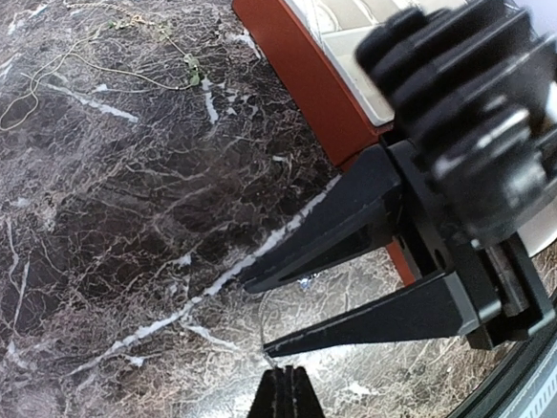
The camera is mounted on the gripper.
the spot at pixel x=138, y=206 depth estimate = 19.6 cm
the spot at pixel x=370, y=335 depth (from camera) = 10.0 cm
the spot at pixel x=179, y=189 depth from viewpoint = 20.5 cm
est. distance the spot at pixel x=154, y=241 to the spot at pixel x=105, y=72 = 13.3 cm
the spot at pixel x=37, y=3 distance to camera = 20.1 cm
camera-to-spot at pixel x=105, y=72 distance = 20.7 cm
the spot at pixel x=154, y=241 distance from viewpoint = 19.4 cm
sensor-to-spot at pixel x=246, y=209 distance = 21.5 cm
